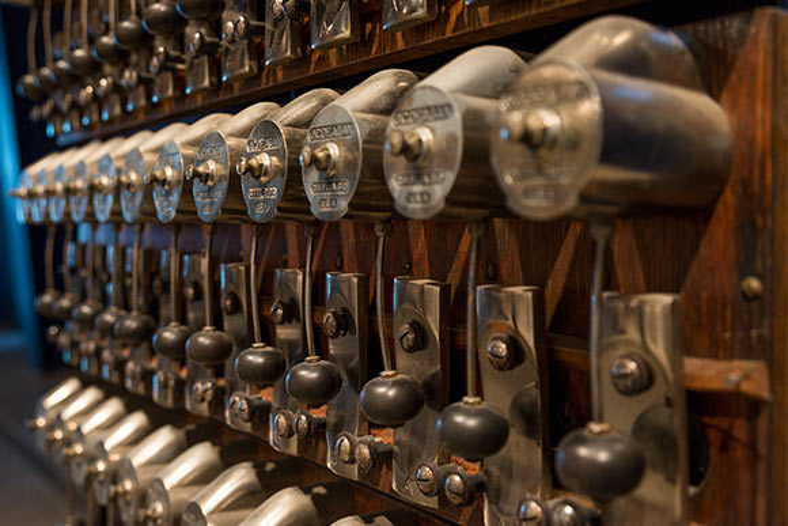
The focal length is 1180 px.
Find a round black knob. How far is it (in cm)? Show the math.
Position in the image: (599, 462)
Opposite edges: (556, 456), (644, 468)
Apparent size = sqrt((644 - 556)^2 + (468 - 456)^2) = 89 px
Physical size: about 2.5 cm
Depth = focal length * physical size / apparent size = 1180 * 2.5 / 89 = 33.1 cm
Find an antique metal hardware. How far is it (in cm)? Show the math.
Position in the image: (610, 125)
Opposite edges: (491, 150), (719, 106)
Apparent size = sqrt((719 - 491)^2 + (150 - 106)^2) = 232 px
Physical size: about 6.4 cm
Depth = focal length * physical size / apparent size = 1180 * 6.4 / 232 = 32.6 cm
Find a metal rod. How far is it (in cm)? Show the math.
Position in the image: (595, 322)
Opposite edges: (593, 419), (601, 219)
Apparent size = sqrt((601 - 593)^2 + (419 - 219)^2) = 200 px
Physical size: about 5.8 cm
Depth = focal length * physical size / apparent size = 1180 * 5.8 / 200 = 34.2 cm
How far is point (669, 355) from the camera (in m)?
0.353
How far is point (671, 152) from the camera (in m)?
0.326
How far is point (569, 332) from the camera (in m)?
0.412
